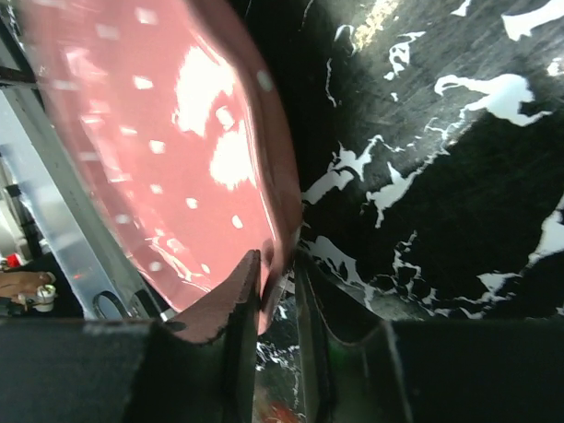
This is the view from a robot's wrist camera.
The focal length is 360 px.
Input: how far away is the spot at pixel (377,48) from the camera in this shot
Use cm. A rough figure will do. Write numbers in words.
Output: Nine centimetres
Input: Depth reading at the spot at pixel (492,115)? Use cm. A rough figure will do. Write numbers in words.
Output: Eight centimetres
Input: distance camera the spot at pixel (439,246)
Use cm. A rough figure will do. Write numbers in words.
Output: Ten centimetres
